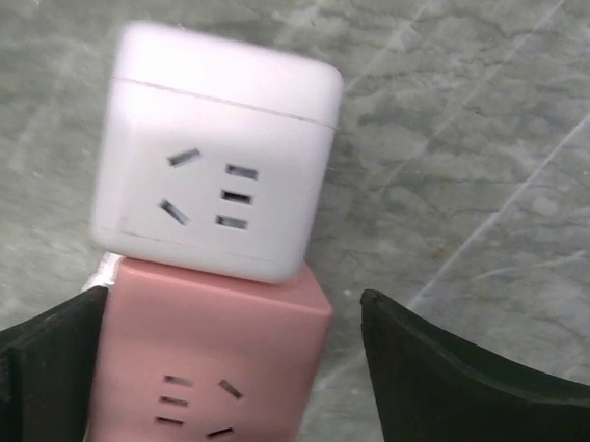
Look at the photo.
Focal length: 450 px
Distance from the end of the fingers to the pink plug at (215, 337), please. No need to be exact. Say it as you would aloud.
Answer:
Three centimetres
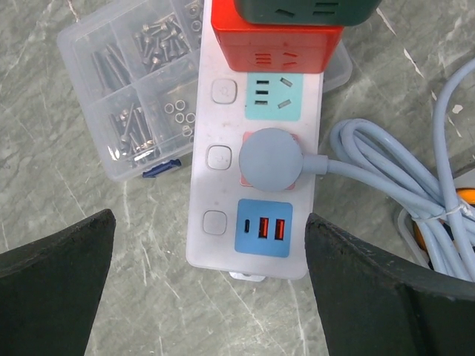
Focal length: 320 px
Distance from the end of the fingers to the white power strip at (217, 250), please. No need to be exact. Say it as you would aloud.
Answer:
Six centimetres
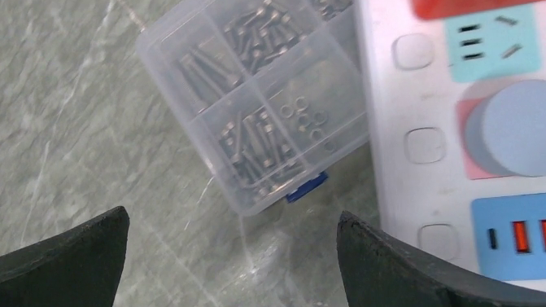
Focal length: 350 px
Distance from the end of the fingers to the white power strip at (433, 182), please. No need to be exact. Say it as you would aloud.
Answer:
Nine centimetres
